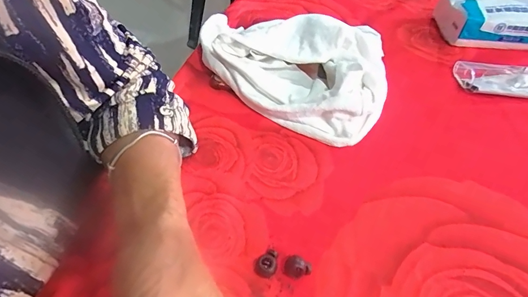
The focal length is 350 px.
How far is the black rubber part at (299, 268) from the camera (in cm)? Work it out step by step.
Edges: (283, 267), (311, 267)
True size ≈ 2.1 cm
Size in pixels = 311 - 283 = 28 px
Distance = focal length · true size / size in pixels = 350 · 2.1 / 28 = 26.2 cm
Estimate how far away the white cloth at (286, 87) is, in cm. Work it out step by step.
Edges: (199, 38), (388, 90)
True size ≈ 23.1 cm
Size in pixels = √((388 - 199)² + (90 - 38)²) = 196 px
Distance = focal length · true size / size in pixels = 350 · 23.1 / 196 = 41.3 cm
